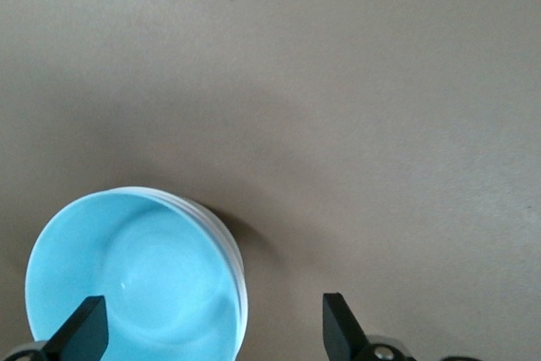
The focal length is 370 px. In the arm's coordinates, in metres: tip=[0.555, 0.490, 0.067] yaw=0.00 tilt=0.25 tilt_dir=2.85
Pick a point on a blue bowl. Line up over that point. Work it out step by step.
Blue bowl: at (147, 249)
Going straight down, the gripper lands at: (235, 274)
Error right in the picture ≈ -0.062 m
Error up in the picture ≈ 0.006 m
Picture right, in the arm's axes = (cos(yaw), sin(yaw)) = (cos(0.00), sin(0.00)) = (1.000, 0.000)
Picture up, in the arm's axes = (-sin(yaw), cos(yaw)) = (0.000, 1.000)
Move = error right · picture right + error up · picture up = -0.062 · (1.000, 0.000) + 0.006 · (0.000, 1.000) = (-0.062, 0.006) m
Target = tip + move = (0.555, 0.490) + (-0.062, 0.006) = (0.493, 0.496) m
Length of the move = √((-0.062)² + 0.006²) = 0.062 m
Lined up to begin with (within 0.02 m)? 0.062 ≥ 0.02, so no
